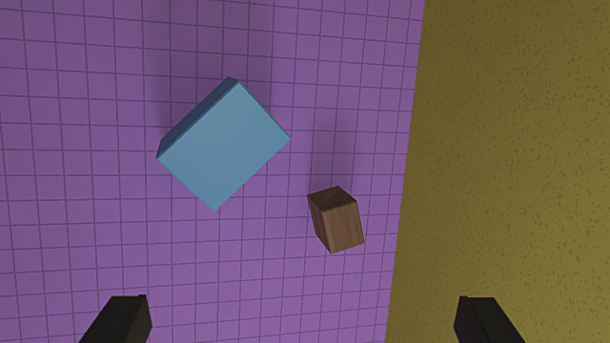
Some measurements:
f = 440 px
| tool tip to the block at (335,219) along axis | 19.3 cm |
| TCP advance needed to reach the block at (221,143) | 16.1 cm |
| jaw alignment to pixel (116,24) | left by 13.1 cm; up by 4.2 cm |
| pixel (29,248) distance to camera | 32.8 cm |
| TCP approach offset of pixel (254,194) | 22.4 cm |
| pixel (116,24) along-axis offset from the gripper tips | 23.0 cm |
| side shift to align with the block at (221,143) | left by 5.1 cm |
